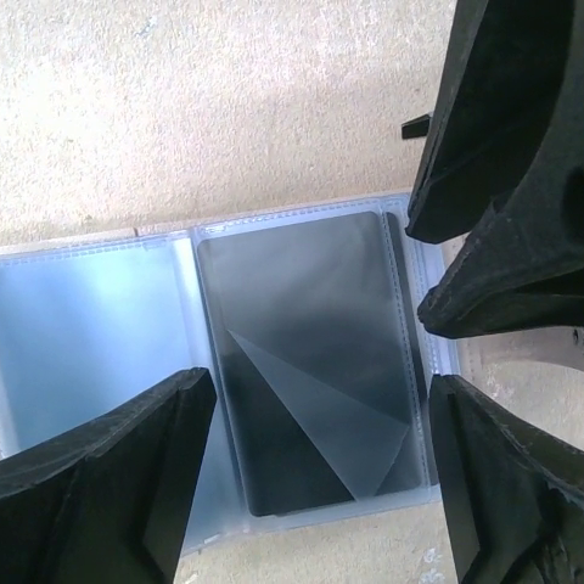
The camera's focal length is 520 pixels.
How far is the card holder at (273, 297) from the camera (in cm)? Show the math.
Actual span: about 9.5 cm
Edge pixels: (195, 228), (243, 532)
Apparent span = sqrt((243 - 195)^2 + (532 - 228)^2) = 308 px
Distance = focal length * actual span / apparent span = 520 * 9.5 / 308 = 16.0 cm
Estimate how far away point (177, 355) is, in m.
0.159
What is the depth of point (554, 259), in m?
0.063
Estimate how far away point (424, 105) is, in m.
0.172
